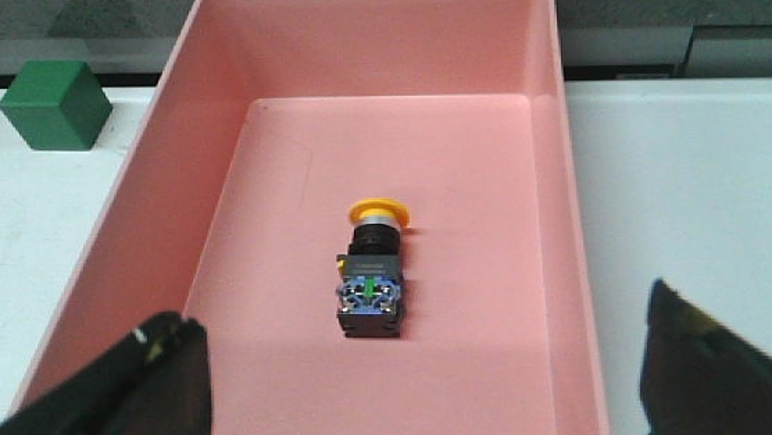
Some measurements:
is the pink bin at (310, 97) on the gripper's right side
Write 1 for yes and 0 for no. 0
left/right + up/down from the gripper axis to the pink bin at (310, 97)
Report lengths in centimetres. left 8.1 / down 6.5
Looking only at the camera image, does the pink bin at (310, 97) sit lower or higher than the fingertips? higher
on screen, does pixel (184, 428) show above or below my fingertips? below
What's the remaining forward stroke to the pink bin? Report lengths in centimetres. 42.2
